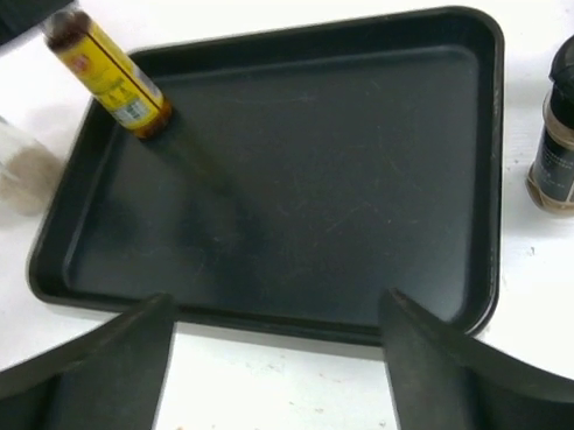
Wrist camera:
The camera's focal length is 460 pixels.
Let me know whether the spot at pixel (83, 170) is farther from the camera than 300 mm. Yes.
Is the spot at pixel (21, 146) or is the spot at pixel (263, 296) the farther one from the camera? The spot at pixel (21, 146).
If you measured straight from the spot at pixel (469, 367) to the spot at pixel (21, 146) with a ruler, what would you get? 407 mm.
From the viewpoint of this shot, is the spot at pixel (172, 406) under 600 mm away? Yes.
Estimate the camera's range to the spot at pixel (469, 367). 80 mm.
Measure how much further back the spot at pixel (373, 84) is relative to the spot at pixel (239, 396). 68 mm.
